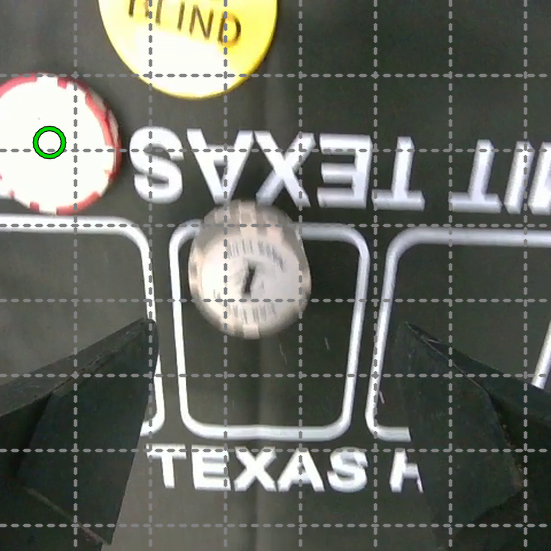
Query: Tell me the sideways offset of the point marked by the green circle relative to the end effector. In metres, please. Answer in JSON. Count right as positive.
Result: {"right_m": -0.069}
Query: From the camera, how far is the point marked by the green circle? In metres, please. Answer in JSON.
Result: {"value_m": 0.137}
